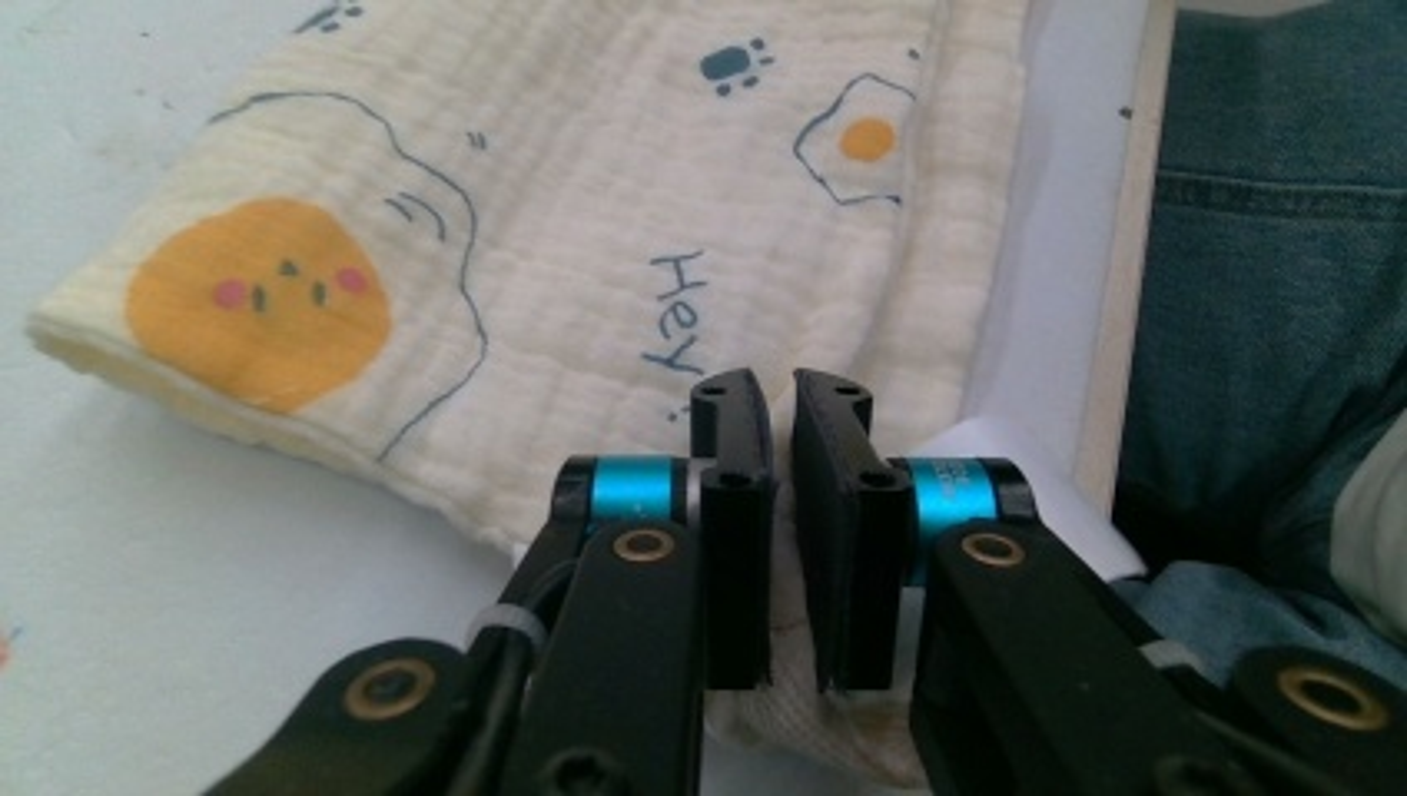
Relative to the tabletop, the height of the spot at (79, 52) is 0 mm.
